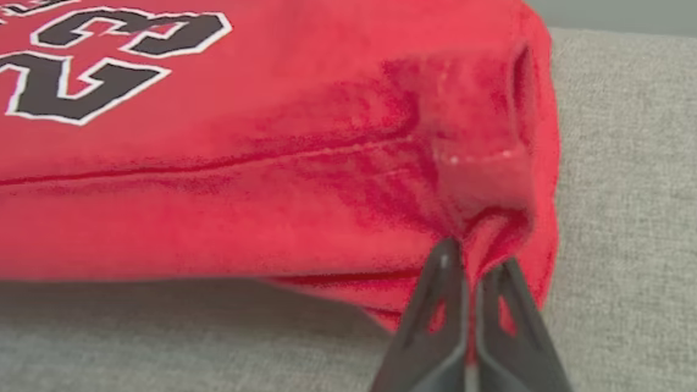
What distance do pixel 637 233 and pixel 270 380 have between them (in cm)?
10.3

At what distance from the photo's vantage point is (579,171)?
0.566 ft

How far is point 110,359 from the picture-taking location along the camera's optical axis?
15.8 centimetres

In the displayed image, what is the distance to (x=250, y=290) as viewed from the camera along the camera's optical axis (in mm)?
163

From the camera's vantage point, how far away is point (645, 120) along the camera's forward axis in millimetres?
184

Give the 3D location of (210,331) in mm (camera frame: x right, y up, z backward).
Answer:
(-34, -34, -157)

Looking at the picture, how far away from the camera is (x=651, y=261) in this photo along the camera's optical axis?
0.149 m

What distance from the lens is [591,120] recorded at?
18.7cm

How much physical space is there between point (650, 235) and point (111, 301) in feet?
0.476

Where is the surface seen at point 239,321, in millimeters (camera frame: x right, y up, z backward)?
(-27, -32, -157)

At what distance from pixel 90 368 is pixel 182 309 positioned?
0.025m

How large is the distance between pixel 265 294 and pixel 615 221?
9.7 cm

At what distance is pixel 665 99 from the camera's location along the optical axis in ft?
0.627

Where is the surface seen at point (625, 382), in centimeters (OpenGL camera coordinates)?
(6.4, -4.3, -13.0)

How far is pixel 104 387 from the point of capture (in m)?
0.153

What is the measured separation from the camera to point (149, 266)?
138 millimetres
